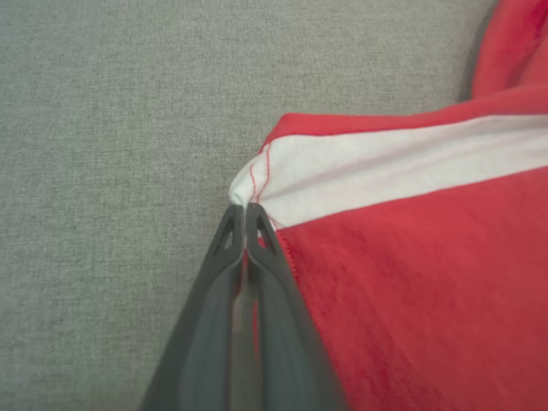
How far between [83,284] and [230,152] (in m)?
0.082

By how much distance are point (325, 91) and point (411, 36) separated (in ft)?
0.233

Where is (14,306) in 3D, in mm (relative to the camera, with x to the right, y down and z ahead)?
(-100, 40, 96)

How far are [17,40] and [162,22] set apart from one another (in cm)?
8.6

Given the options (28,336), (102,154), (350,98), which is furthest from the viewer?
(350,98)

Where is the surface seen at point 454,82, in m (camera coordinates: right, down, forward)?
(0.096, -0.066, 0.160)

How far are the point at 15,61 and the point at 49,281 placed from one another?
128 millimetres

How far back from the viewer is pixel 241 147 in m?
0.129

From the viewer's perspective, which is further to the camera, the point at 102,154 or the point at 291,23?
the point at 291,23

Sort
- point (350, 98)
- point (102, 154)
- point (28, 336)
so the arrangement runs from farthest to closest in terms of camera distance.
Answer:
point (350, 98) → point (102, 154) → point (28, 336)

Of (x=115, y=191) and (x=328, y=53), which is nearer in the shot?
(x=115, y=191)

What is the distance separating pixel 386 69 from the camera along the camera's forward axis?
6.20 inches

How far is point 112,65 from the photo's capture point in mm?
137

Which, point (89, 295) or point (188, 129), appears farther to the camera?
point (188, 129)

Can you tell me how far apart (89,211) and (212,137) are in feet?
0.208

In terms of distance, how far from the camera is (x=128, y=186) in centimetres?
11.6

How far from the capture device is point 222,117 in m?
0.134

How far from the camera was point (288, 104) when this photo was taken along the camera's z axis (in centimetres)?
14.1

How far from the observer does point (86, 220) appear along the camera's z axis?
109 millimetres

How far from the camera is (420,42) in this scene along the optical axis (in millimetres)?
169

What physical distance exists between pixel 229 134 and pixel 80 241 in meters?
0.080

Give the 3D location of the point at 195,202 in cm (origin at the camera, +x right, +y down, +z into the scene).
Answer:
(-3.4, -0.1, 11.8)

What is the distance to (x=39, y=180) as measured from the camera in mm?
112
